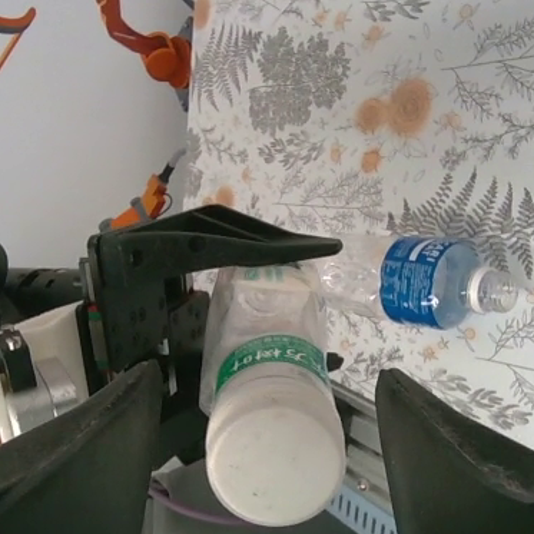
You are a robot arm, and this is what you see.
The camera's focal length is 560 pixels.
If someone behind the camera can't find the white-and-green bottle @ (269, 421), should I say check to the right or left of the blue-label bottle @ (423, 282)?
left
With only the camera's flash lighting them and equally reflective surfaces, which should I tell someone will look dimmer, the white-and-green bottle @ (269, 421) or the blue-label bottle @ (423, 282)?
the blue-label bottle
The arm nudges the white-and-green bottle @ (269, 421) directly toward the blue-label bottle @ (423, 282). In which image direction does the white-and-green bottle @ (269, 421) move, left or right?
right
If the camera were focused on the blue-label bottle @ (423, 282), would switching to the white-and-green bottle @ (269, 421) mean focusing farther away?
no
